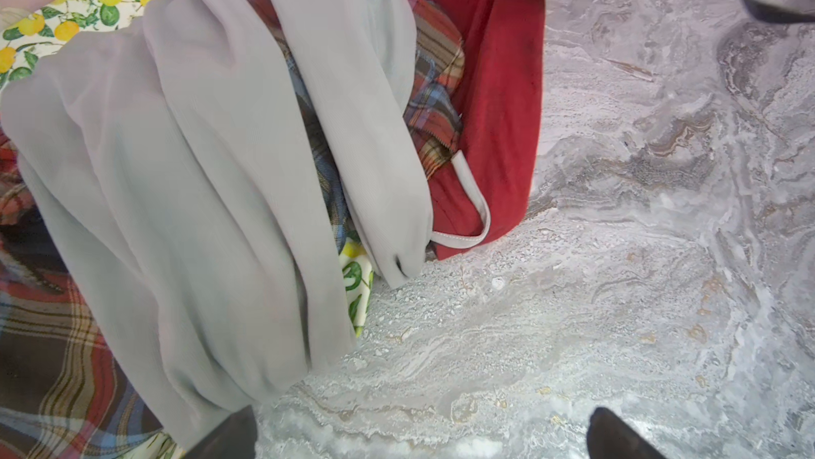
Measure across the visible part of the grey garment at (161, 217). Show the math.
Real size ≈ 14.1 cm
Endpoints: (69, 267), (307, 141)
Size in the image = √((307 − 69)² + (267 − 141)²) = 269 px
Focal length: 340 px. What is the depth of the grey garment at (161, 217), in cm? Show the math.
Distance = focal length × real size / size in the image = 340 × 14.1 / 269 = 17.8 cm
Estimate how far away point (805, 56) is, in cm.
37.6
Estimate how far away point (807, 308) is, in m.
0.29
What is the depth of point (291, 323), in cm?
19.1
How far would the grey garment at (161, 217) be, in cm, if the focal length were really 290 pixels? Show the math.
Distance = focal length × real size / size in the image = 290 × 14.1 / 269 = 15.2 cm
